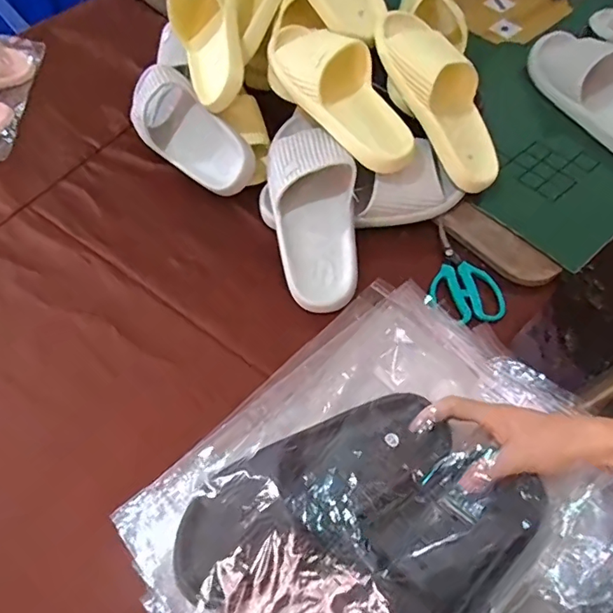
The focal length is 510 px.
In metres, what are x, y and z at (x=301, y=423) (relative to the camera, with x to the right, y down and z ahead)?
(-0.006, 0.121, 0.522)

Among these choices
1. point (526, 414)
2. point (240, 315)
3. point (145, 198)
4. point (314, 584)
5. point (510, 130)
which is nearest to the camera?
point (314, 584)

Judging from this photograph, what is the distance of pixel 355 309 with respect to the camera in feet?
1.974

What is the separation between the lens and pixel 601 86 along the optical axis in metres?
0.746

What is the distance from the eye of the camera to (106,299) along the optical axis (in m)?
0.641

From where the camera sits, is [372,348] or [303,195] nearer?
[372,348]

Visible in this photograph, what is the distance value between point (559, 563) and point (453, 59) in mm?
565

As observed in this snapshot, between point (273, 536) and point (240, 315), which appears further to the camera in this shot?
point (240, 315)

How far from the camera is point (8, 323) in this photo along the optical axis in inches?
24.96

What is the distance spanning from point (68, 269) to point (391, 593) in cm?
54.5

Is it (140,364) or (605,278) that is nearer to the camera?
(140,364)

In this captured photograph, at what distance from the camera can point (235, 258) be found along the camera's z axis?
66.3 cm

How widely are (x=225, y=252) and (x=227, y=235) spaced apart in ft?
0.089

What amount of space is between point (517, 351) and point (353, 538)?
0.731 metres

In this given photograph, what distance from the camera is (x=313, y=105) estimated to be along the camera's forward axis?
632 millimetres

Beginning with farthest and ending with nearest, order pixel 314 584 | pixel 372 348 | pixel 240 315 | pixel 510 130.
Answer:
pixel 510 130 > pixel 240 315 > pixel 372 348 > pixel 314 584

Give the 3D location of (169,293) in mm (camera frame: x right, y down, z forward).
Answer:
(-174, -17, 642)

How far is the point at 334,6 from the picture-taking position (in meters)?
0.676

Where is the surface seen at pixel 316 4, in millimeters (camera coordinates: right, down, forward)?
(14, -406, 682)

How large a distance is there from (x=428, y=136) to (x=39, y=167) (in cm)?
57.1

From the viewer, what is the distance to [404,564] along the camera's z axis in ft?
1.416

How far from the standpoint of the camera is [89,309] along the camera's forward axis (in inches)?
25.04

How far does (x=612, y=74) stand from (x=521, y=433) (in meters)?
0.605
